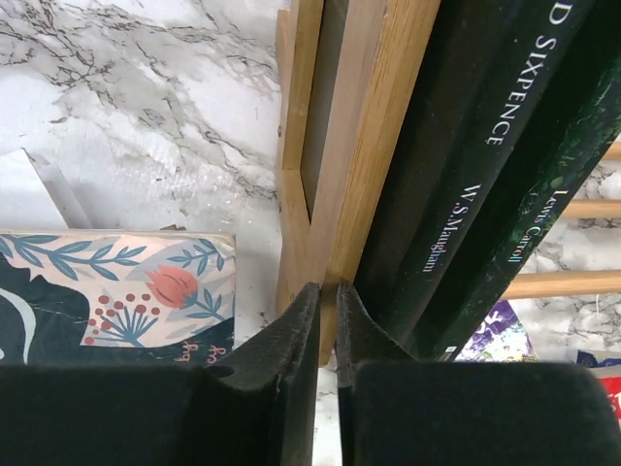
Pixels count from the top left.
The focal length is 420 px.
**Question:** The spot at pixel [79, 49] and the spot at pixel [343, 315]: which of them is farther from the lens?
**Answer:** the spot at pixel [79, 49]

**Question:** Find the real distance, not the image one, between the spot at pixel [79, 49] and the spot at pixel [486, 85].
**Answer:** 28 cm

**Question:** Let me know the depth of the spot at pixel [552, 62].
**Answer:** 8 cm

